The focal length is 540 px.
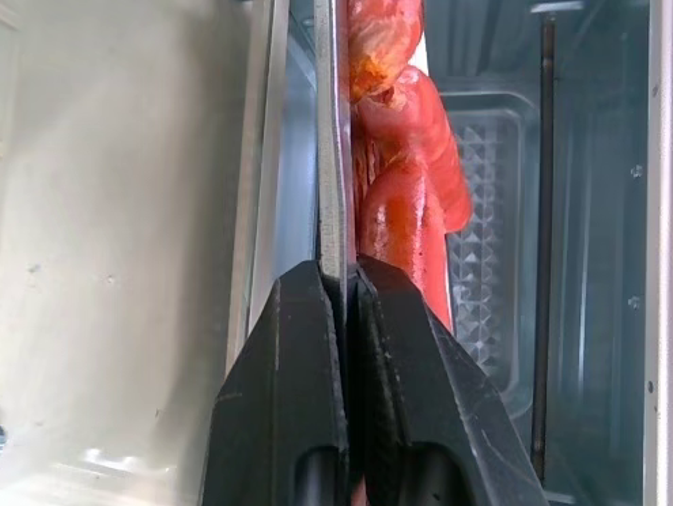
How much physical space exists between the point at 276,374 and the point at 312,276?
0.02 m

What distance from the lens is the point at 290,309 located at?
0.236 feet

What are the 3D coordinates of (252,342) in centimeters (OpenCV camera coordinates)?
(-1.1, 1.1, 6.9)

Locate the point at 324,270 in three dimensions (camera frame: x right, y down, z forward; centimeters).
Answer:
(-0.2, 0.3, 8.5)

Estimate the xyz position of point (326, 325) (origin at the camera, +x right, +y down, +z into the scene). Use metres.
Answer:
(-0.001, 0.009, 0.069)

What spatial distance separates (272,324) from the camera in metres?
0.07

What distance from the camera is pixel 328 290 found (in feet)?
0.27

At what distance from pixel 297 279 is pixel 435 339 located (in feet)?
0.08

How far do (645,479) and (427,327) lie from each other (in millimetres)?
151

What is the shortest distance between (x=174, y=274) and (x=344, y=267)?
0.578ft

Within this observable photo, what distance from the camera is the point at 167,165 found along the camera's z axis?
0.24m

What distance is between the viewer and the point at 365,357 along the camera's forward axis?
0.07 m

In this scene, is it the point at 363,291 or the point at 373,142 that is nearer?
the point at 363,291

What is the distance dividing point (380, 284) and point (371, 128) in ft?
0.14

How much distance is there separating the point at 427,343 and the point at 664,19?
171 millimetres

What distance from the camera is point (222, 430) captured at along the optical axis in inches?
2.38

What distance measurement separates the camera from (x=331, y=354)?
2.58 inches

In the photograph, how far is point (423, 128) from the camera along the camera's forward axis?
11.0 cm

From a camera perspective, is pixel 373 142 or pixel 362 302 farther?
pixel 373 142

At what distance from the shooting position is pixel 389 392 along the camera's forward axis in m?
0.06

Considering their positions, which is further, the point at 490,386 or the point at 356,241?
the point at 356,241
